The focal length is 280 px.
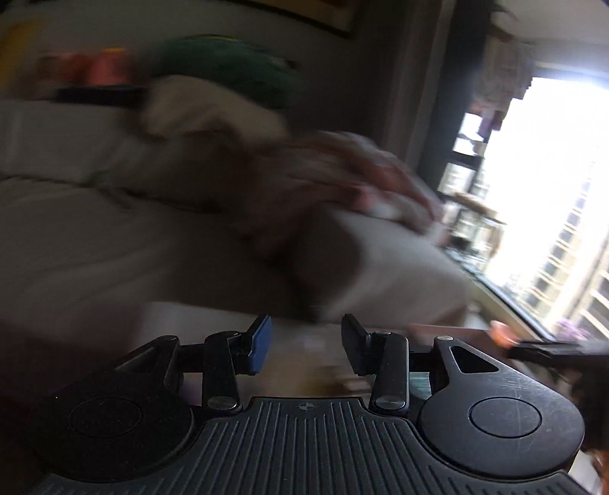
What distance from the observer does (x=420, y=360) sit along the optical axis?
0.088 meters

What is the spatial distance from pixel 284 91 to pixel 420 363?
0.879 m

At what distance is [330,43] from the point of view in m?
0.940

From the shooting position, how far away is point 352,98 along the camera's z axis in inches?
41.95

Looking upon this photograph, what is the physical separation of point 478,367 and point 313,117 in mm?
1137

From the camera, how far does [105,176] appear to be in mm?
724

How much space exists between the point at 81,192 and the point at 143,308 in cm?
61.3

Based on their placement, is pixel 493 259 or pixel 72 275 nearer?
pixel 72 275

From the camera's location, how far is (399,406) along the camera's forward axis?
60 mm

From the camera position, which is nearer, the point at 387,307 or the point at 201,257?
the point at 387,307

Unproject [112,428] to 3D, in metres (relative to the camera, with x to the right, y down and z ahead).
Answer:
(-0.044, 0.041, 0.044)

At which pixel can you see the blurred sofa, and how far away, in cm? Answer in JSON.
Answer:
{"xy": [113, 236], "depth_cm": 52.9}

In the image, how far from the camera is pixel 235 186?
2.771 feet

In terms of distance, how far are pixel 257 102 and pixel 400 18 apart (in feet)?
2.034

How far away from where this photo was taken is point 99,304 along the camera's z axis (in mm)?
370

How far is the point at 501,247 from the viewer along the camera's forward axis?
2083mm

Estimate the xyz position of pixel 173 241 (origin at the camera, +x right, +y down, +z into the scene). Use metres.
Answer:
(-0.304, -0.021, 0.606)

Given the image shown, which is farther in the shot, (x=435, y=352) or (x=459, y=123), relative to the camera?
(x=459, y=123)
